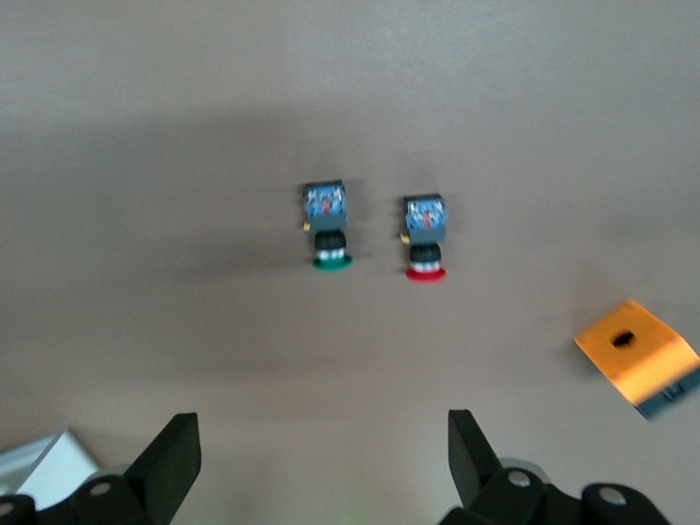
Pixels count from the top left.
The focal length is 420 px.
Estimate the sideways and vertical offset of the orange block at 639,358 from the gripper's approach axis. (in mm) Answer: Right 277 mm and down 52 mm
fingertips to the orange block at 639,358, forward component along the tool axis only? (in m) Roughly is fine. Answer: 0.22 m
